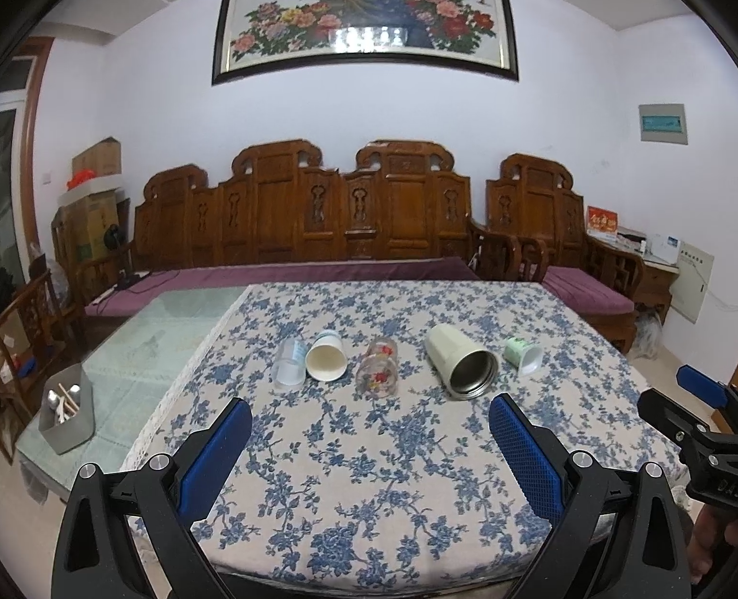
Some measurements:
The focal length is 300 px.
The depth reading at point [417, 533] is 24.3 cm.
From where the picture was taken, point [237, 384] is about 47.0 cm away.
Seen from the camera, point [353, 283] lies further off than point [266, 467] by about 59.1 cm.
